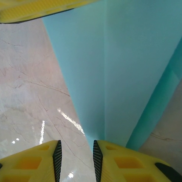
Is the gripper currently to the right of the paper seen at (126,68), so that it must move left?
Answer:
No.
